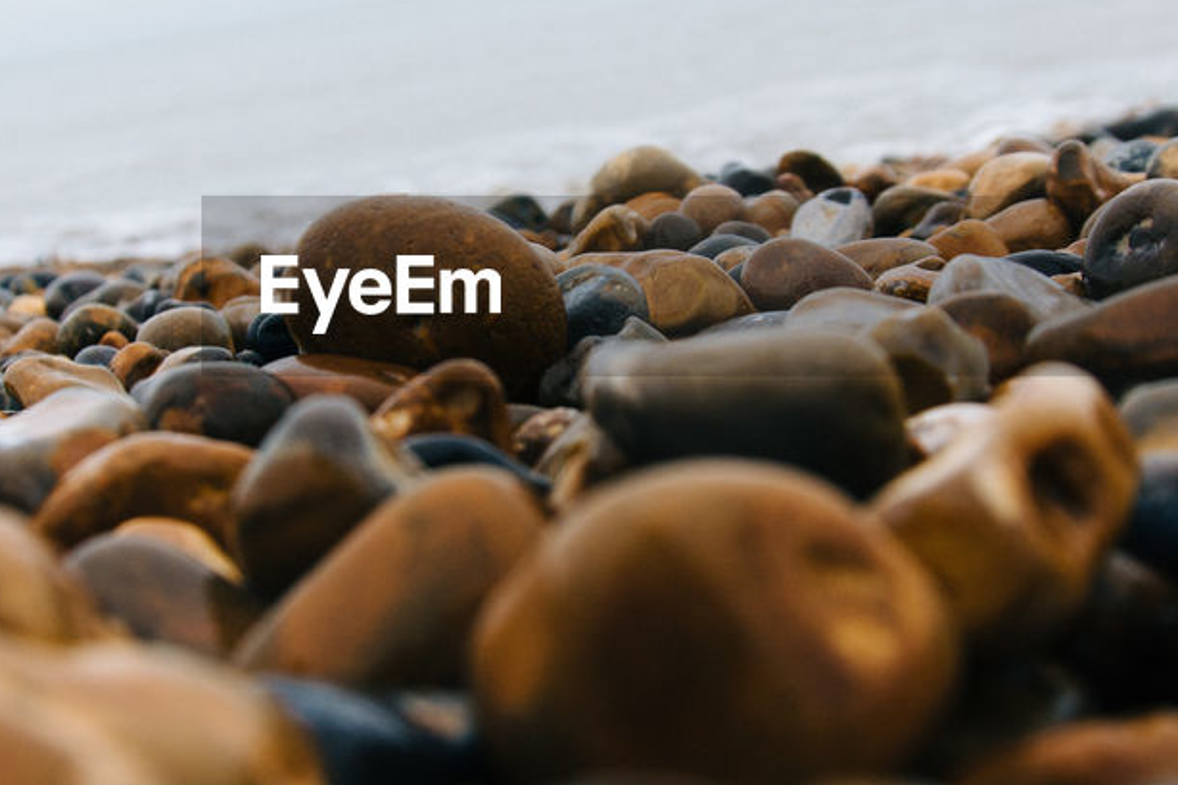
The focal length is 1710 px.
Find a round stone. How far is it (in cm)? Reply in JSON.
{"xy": [710, 636], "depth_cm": 18.3}
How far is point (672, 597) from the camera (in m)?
0.18
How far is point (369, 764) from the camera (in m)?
0.19
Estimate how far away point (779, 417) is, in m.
0.25
